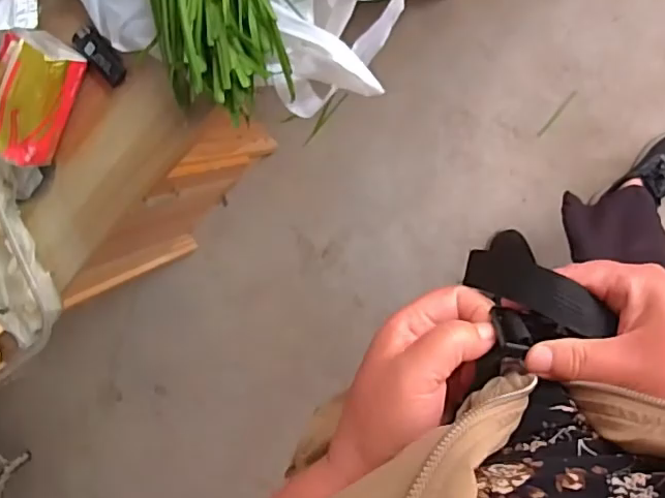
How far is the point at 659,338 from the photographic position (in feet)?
0.913

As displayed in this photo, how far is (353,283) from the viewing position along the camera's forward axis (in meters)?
1.347

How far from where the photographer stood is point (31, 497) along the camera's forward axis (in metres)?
1.869

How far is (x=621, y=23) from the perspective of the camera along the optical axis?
110.3 centimetres

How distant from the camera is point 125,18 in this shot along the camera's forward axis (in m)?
0.583

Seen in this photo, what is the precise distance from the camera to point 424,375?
30.0 centimetres

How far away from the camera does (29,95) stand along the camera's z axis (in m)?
0.578

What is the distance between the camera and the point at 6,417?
1780 mm

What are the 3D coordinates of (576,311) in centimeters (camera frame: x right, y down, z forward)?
(12.1, 3.1, 30.1)

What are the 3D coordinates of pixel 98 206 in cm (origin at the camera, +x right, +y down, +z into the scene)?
(-25.9, -4.6, 66.5)

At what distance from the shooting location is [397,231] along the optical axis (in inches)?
51.14
